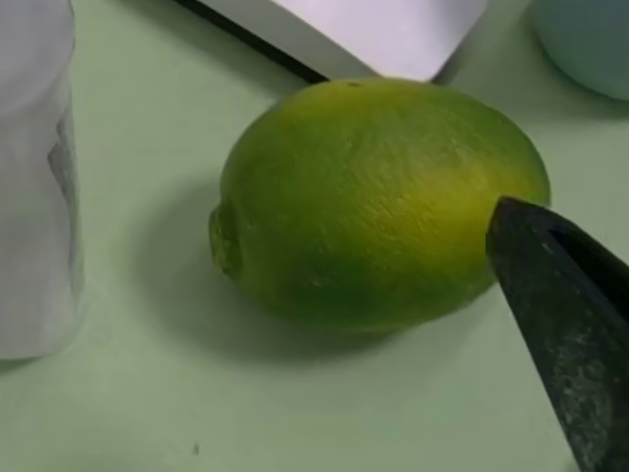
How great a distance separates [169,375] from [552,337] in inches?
5.21

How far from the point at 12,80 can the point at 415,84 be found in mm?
121

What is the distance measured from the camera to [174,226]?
24.8cm

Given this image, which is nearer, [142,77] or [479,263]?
[479,263]

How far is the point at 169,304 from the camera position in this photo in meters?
0.24

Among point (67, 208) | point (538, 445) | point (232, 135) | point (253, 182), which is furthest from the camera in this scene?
point (232, 135)

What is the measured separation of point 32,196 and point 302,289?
0.247 ft

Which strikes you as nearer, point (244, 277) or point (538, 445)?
point (244, 277)

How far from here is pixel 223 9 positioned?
27.4cm

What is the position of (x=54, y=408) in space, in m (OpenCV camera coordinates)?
(-0.070, 0.047, 0.214)

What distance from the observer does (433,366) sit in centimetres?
24.6

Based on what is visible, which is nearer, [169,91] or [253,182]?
[253,182]

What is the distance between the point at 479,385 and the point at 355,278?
0.07m

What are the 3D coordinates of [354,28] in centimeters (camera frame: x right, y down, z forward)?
(1.1, -6.3, 26.1)

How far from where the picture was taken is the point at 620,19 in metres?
0.27

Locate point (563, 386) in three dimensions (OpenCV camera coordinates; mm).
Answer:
(30, 19, 114)

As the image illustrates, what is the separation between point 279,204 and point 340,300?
2.8cm

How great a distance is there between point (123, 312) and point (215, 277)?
0.096 feet

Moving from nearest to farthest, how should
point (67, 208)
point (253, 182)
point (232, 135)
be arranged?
point (67, 208) < point (253, 182) < point (232, 135)

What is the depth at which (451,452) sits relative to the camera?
0.773 feet

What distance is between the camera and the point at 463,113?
211mm

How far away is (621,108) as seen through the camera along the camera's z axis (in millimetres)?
305

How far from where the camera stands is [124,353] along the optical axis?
226mm
